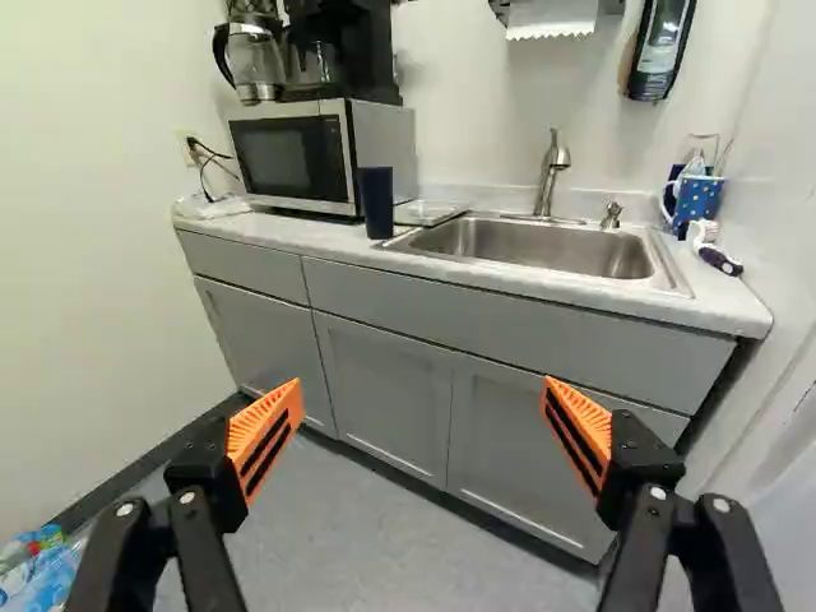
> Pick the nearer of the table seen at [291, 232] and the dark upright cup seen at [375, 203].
the dark upright cup
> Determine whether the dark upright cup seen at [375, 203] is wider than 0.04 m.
yes
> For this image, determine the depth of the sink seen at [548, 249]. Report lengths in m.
0.875 m
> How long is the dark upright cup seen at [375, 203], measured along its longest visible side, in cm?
15.7 cm
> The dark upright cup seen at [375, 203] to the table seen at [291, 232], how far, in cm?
27.6 cm
